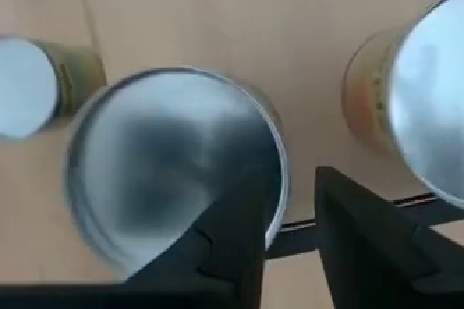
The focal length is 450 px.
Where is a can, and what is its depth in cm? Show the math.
Location: (29, 80)
Edge pixels: (21, 138), (37, 40)
Size in the image = √((37 - 21)² + (138 - 40)²) = 99 px
Physical size ≈ 6.3 cm
Depth = focal length · physical size / size in the image = 450 · 6.3 / 99 = 28.6 cm
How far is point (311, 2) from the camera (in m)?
0.219
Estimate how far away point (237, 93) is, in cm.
12.8
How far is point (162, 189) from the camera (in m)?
0.128
